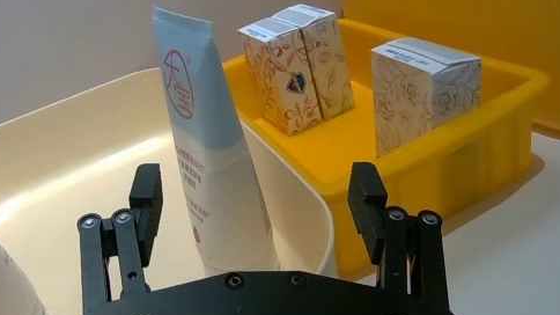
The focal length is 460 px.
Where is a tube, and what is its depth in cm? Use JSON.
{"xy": [225, 200], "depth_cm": 24.3}
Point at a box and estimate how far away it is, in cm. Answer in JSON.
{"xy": [425, 83], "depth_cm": 26.7}
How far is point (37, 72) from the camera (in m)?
0.442
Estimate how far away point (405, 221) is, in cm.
15.5
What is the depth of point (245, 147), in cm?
23.7
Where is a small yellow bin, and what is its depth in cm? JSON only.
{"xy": [456, 165], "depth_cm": 27.4}
